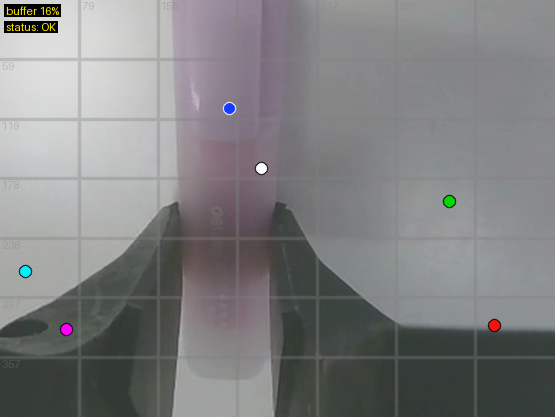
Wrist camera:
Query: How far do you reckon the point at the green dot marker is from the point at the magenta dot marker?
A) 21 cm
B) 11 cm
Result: B)
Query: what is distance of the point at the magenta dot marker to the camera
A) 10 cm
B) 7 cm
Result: B)
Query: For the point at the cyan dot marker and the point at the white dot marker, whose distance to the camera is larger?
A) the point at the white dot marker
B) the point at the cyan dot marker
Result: B)
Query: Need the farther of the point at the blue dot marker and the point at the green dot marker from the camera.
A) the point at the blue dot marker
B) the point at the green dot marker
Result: B)
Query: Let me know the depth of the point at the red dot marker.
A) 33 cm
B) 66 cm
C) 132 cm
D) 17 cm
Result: D)
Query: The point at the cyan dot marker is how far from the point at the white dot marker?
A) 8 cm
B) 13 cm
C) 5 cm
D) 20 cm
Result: A)
